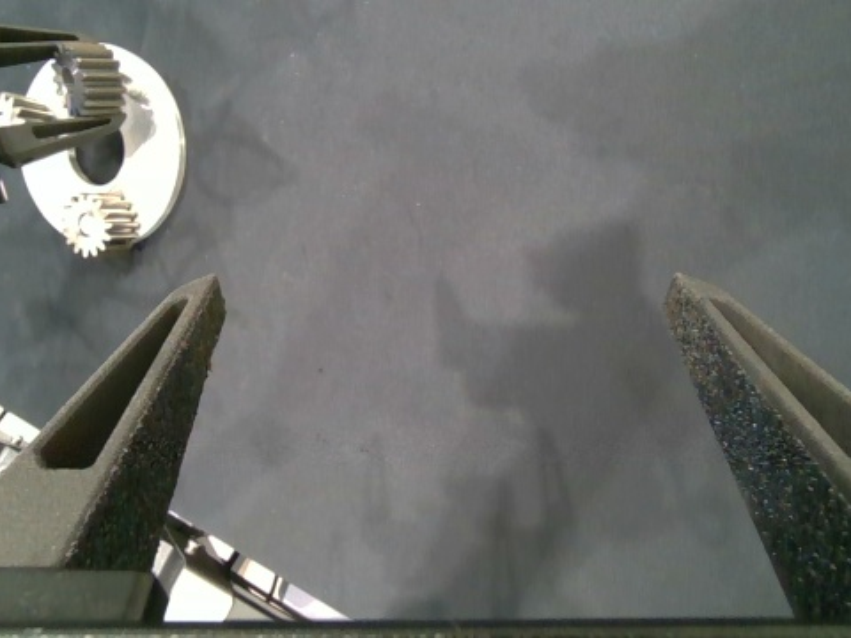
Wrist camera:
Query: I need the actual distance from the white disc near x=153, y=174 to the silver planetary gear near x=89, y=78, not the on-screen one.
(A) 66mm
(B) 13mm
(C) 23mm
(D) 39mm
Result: A
